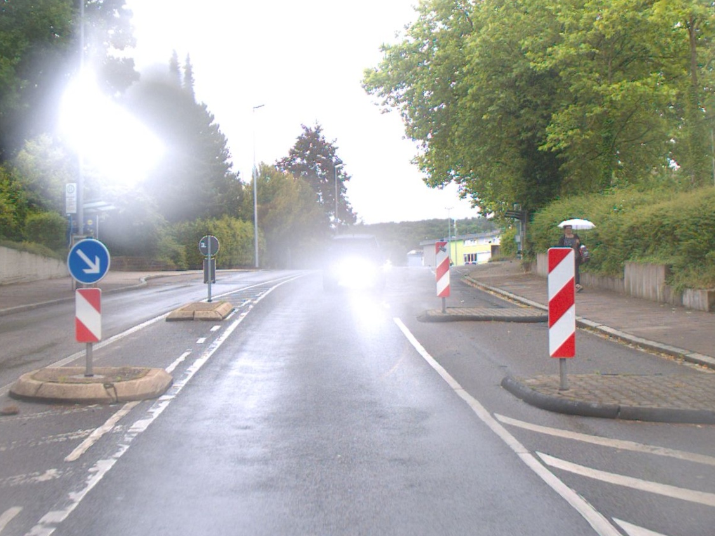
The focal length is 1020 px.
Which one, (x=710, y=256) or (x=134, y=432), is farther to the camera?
(x=710, y=256)

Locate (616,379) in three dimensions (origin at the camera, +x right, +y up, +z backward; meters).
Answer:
(2.45, -1.00, -9.88)

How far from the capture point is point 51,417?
9.81m

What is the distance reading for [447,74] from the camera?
127ft

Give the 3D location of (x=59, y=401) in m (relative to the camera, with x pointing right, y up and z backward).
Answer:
(-2.83, -1.21, -9.67)

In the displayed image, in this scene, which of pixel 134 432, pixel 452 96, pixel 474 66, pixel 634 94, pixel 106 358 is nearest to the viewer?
pixel 134 432

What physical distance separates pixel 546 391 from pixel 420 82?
1204 inches

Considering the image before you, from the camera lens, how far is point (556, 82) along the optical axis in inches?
1478

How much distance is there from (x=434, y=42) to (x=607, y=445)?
34.4m

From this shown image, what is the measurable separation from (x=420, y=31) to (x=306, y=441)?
33364 millimetres

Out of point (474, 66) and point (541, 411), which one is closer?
point (541, 411)

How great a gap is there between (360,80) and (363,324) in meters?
28.3

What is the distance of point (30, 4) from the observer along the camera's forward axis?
80.2 ft

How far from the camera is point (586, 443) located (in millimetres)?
7880

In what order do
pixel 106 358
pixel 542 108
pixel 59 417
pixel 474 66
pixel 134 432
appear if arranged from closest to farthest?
pixel 134 432 → pixel 59 417 → pixel 106 358 → pixel 474 66 → pixel 542 108

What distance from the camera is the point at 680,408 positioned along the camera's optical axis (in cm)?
895

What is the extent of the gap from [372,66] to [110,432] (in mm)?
38759

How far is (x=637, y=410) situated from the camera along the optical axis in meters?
9.31

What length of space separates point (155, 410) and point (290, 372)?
2826 millimetres

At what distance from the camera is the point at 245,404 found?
1008 cm

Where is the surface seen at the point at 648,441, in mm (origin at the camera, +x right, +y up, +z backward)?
(2205, -1256, -7930)

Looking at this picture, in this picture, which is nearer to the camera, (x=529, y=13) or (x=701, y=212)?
(x=701, y=212)

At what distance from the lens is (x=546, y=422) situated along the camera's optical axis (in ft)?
31.6
